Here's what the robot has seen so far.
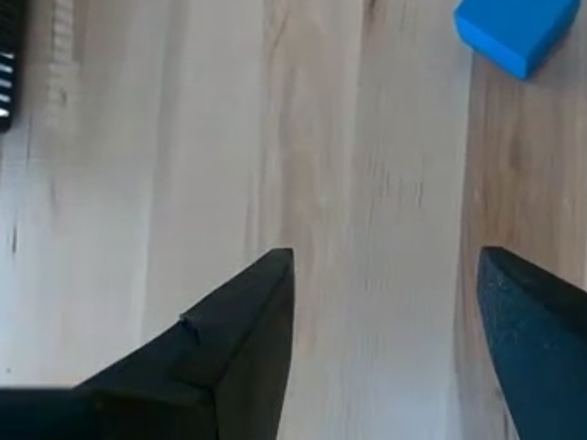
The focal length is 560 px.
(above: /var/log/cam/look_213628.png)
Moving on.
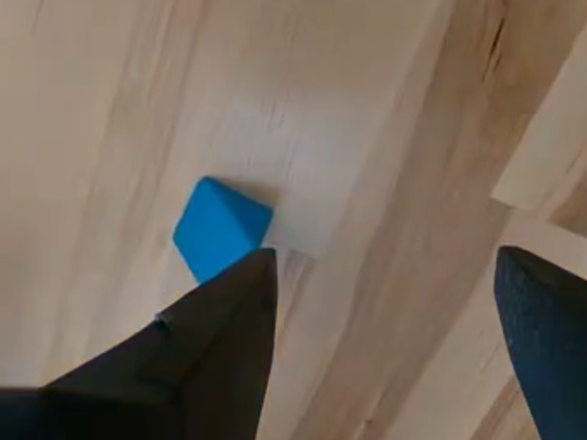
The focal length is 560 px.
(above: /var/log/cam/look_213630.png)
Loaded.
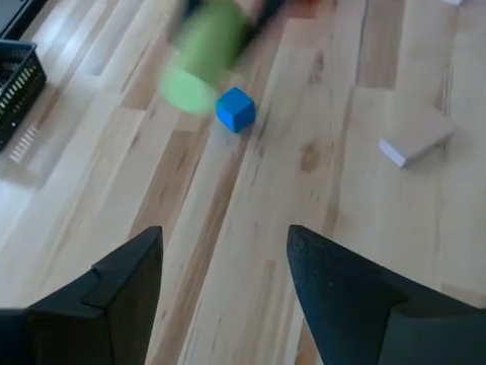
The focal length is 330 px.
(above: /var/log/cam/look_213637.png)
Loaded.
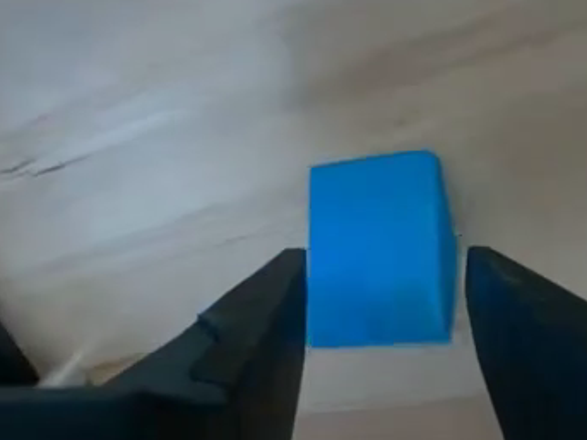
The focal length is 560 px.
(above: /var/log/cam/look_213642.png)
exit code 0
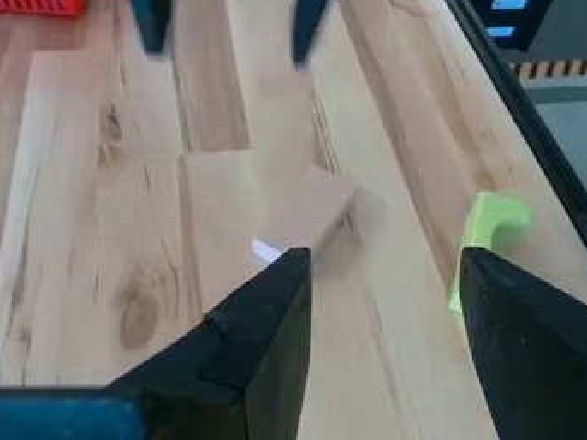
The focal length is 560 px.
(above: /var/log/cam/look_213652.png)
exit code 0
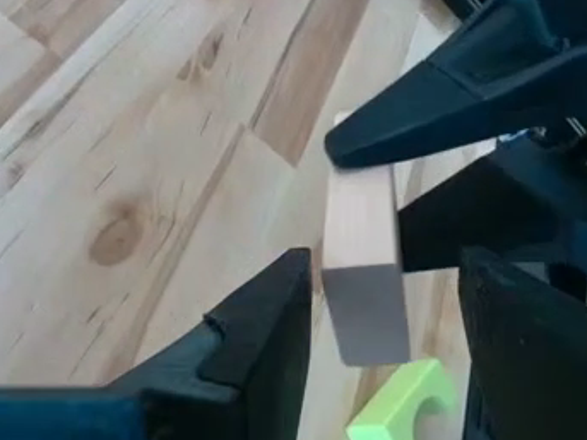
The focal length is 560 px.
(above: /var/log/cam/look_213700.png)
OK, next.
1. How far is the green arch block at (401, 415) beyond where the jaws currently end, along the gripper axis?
13.3 cm from the fingertips.
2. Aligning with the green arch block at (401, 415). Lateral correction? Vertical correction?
2.0 cm right and 15.9 cm down.
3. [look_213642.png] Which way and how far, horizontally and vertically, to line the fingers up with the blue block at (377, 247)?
You'd go 0.3 cm left and 0.3 cm up.
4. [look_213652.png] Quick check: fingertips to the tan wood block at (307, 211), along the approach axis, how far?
Looks like 18.1 cm.
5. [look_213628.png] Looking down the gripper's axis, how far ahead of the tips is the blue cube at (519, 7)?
Roughly 8.7 cm ahead of the tips.
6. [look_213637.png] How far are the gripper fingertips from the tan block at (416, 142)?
27.3 cm in a straight line.
